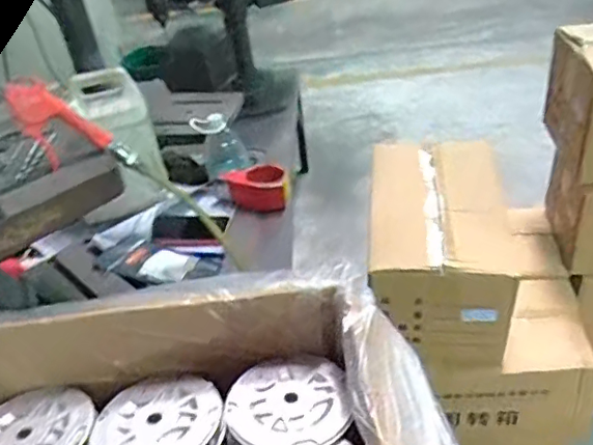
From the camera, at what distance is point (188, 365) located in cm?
68.3

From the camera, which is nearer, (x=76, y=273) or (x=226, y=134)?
(x=76, y=273)

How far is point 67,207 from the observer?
0.66 meters

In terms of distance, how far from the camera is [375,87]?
8.586 feet

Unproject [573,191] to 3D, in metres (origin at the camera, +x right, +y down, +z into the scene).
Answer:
(0.558, -0.063, 1.160)

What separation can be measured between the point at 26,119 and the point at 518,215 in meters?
1.10

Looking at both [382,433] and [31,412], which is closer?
[382,433]

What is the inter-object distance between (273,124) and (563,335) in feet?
3.82

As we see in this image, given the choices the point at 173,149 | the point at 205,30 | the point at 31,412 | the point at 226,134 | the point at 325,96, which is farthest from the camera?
the point at 325,96

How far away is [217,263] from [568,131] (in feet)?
2.28

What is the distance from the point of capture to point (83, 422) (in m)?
0.62

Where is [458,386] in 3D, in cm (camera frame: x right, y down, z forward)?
(30.6, 30.9, 108.6)

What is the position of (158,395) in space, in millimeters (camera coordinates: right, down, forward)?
(-154, 193, 655)

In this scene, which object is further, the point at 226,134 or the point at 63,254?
the point at 226,134

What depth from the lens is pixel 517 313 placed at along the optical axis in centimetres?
116.4

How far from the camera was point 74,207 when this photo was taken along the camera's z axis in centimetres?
66.7

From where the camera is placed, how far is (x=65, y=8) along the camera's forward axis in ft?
4.71

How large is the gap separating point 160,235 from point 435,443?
662 mm

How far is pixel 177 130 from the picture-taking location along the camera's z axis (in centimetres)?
146.6

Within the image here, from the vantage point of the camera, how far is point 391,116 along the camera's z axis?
2.64 m

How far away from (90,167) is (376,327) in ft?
1.25

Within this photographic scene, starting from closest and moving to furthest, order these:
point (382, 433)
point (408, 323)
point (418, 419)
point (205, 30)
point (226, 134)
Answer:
point (382, 433) → point (418, 419) → point (408, 323) → point (226, 134) → point (205, 30)

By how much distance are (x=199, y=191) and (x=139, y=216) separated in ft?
0.48
